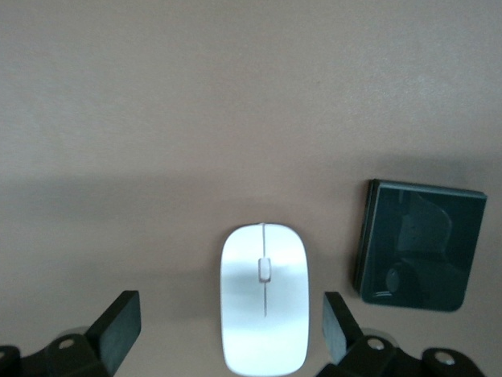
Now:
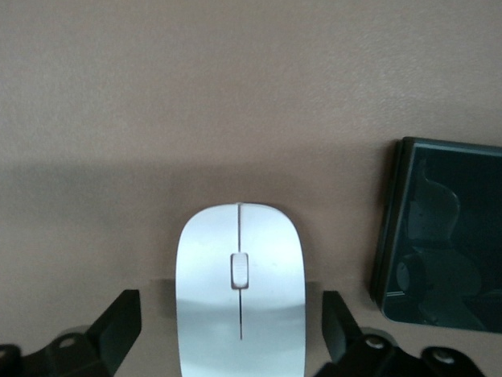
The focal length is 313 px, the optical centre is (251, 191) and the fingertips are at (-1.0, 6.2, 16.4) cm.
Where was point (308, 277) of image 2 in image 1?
[310, 274]
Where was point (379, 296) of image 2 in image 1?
[358, 287]
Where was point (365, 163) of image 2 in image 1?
[348, 195]
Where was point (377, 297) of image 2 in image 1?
[358, 288]
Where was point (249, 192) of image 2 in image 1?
[269, 215]
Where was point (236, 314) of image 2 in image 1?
[262, 299]
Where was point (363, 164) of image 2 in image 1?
[346, 196]
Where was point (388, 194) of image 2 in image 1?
[364, 217]
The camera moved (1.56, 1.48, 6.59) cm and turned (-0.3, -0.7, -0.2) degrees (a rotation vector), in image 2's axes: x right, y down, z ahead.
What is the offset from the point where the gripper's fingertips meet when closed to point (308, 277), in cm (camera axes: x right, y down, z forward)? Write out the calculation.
In image 1: (310, 274)
Lens distortion: small
Without the rotation = (310, 274) rotated by (0.3, 0.7, 0.2) degrees = (314, 273)
Shift in x = 314 - 308 = 6 px, too small to triangulate
Estimated depth ≈ 15.4 cm
Right of the camera = (x - centre x) · depth / focal length = (308 - 251) · 15.4 / 313 = 2.8 cm
Down from the camera = (y - centre y) · depth / focal length = (277 - 191) · 15.4 / 313 = 4.2 cm
Offset = (right, down, depth) - fingertips = (2.8, 4.2, 15.4) - (-1.0, 6.2, 16.4) = (3.8, -2.0, -1.0) cm
Between the fingers? no
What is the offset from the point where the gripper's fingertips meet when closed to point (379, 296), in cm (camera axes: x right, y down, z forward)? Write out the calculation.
In image 1: (358, 287)
Lens distortion: small
Without the rotation = (358, 287) rotated by (0.3, 0.7, 0.2) degrees = (362, 286)
Shift in x = 362 - 379 = -17 px
Pixels from centre = 362 - 251 = 111 px
Depth = (focal length · move right - pixels from centre · move ahead) / shift = (313 · 1.56 - 111 · 6.59) / (-17) = (488.28 - 731.49) / (-17) = -243.21 / (-17) = 14.3 cm
Right of the camera = (x - centre x) · depth / focal length = (379 - 251) · 14.3 / 313 = 5.8 cm
Down from the camera = (y - centre y) · depth / focal length = (296 - 191) · 14.3 / 313 = 4.8 cm
Offset = (right, down, depth) - fingertips = (5.8, 4.8, 14.3) - (-1.0, 6.2, 16.4) = (6.8, -1.4, -2.1) cm
Between the fingers? no
